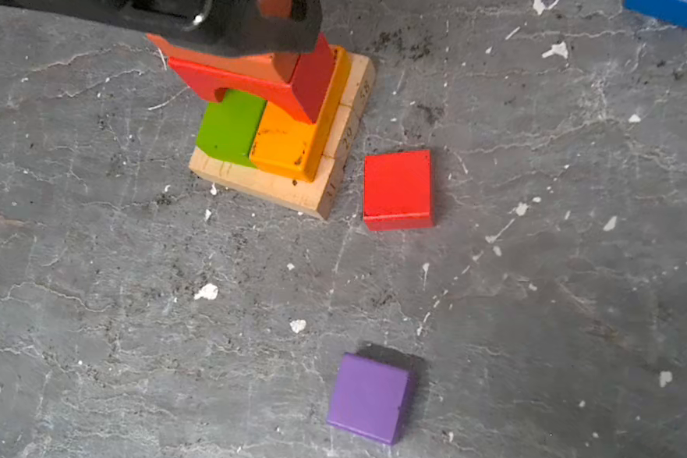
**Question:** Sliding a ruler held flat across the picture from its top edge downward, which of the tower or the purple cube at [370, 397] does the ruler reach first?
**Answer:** the tower

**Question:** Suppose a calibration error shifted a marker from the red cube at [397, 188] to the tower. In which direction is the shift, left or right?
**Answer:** left

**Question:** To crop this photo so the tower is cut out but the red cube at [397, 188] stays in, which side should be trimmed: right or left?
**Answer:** left

